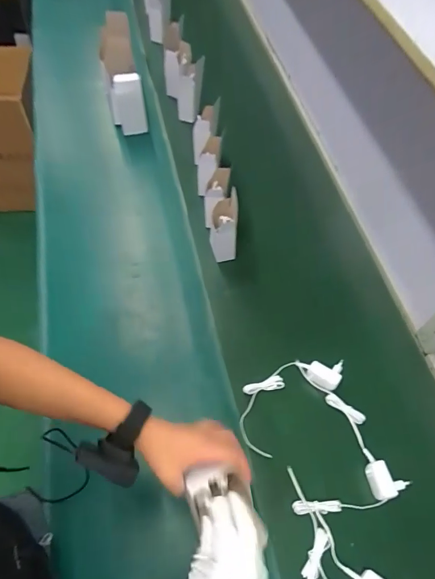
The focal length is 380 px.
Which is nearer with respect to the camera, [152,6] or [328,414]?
[328,414]

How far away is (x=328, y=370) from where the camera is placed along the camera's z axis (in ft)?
2.26

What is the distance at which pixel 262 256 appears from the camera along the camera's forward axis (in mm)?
1104

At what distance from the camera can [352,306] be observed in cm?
106.2

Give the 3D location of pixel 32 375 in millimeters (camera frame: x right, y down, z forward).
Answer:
(-197, 96, 394)

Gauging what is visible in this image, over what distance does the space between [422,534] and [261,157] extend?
3.109 ft

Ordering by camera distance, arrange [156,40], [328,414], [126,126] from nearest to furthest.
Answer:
[328,414] → [126,126] → [156,40]

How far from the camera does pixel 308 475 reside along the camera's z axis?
0.73 meters

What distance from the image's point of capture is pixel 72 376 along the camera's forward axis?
41.0 cm

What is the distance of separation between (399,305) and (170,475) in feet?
2.15

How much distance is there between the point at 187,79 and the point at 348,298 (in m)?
0.77

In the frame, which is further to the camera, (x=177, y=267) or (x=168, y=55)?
(x=168, y=55)

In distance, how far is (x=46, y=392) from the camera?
0.40m

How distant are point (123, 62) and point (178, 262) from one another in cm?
73.3

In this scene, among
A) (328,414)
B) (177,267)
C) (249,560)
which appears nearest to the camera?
(249,560)

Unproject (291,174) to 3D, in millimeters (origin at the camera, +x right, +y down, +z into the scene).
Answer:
(190, -275, 1054)

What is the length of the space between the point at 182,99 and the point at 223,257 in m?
0.62

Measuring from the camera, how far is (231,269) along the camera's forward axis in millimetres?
1128

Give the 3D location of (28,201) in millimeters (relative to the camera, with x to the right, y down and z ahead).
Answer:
(-909, -387, 1948)

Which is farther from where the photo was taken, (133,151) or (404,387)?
(133,151)

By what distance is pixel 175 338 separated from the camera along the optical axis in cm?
77.3

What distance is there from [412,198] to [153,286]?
5.697ft

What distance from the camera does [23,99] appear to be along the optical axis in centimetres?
179.1
